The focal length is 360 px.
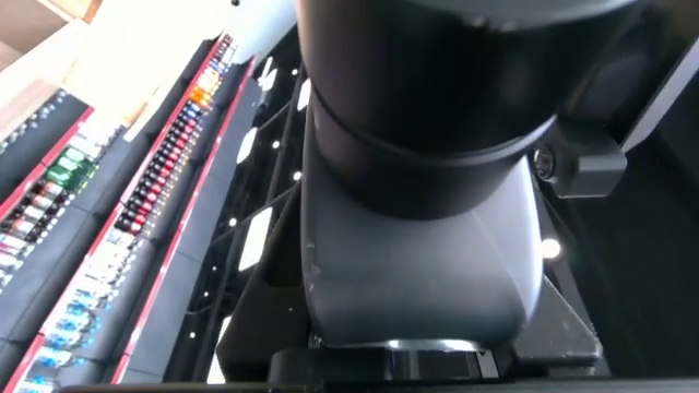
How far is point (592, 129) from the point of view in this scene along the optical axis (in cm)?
19.2

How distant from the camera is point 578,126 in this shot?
0.19 meters

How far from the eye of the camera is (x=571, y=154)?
0.18 m

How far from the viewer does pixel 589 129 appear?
19.2 centimetres

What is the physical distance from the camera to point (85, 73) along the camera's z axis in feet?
2.58

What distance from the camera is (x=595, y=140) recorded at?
0.19m

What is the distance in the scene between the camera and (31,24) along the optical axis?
695 millimetres

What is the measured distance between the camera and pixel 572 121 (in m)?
0.20

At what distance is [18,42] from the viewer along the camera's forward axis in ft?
2.36
